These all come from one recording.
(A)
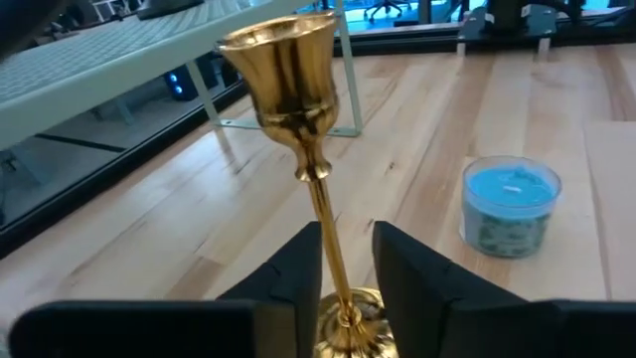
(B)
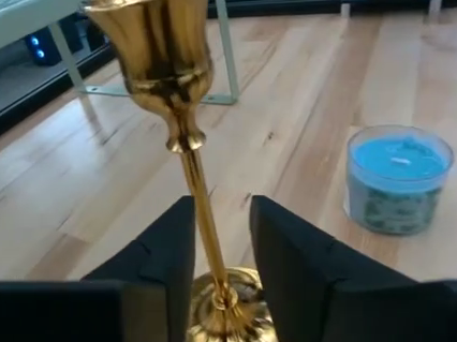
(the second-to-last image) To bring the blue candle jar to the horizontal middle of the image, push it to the left.
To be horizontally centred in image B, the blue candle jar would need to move left.
